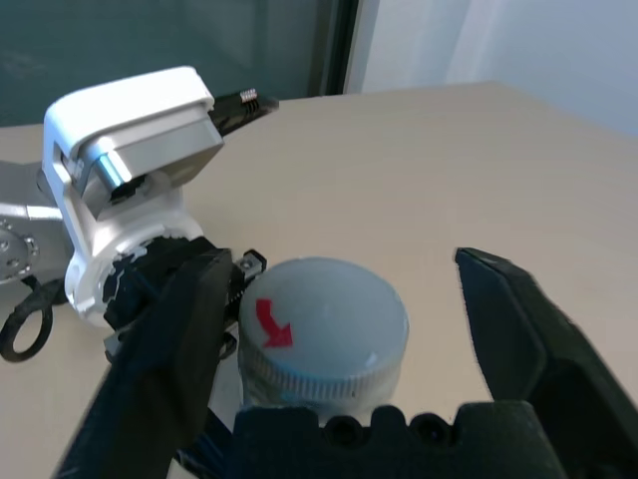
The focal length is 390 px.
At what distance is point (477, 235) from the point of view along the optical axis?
20.35 inches

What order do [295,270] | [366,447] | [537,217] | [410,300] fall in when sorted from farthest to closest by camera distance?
[537,217]
[410,300]
[295,270]
[366,447]

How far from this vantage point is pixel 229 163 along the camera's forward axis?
1.913 ft

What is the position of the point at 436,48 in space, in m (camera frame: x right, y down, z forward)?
(0.363, -0.557, 1.149)

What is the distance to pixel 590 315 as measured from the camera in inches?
16.73

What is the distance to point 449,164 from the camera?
670mm

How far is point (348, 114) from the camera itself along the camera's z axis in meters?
0.790

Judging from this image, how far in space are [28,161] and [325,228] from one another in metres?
0.385

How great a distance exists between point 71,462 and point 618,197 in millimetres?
807

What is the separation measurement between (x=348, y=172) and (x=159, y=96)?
49.0cm

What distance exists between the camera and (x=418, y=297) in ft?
1.357

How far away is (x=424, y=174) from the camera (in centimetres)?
62.9

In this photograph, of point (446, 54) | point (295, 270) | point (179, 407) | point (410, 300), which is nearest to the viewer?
point (179, 407)

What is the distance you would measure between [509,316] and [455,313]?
33.1cm

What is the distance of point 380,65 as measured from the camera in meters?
1.188

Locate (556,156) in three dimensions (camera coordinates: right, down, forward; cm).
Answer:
(46.9, -15.8, 75.1)

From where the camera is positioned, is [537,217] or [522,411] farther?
[537,217]

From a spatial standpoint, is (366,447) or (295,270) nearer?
(366,447)

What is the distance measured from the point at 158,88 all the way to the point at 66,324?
0.281 m

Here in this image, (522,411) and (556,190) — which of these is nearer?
(522,411)

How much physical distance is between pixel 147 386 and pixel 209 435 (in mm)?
76

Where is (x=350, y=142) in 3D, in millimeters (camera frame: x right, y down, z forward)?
(67, -168, 688)

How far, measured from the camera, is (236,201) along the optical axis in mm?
508
